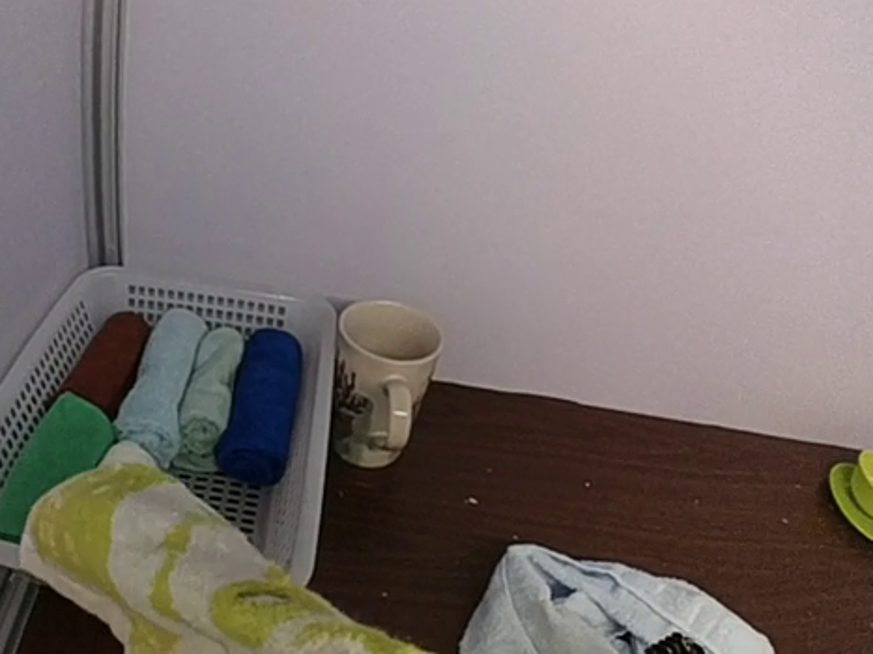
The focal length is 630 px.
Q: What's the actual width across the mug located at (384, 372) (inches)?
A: 3.1 in
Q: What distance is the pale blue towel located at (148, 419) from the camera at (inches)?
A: 19.6 in
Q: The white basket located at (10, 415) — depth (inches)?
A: 17.4 in
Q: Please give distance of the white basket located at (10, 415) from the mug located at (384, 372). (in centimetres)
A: 30.6 cm
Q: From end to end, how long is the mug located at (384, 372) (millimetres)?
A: 154 mm
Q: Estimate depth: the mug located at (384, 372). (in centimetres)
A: 51.4 cm
